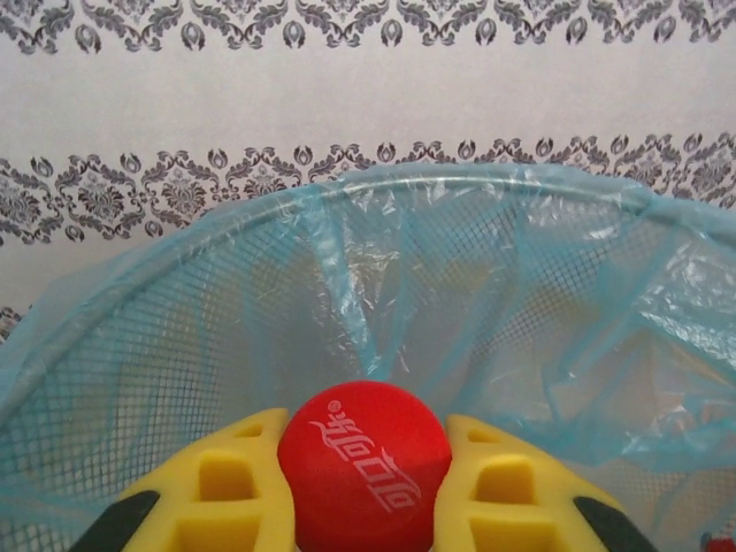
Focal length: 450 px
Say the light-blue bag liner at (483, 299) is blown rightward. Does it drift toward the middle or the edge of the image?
The edge.

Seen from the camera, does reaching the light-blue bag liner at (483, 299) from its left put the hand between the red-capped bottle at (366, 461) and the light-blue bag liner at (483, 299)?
Yes.

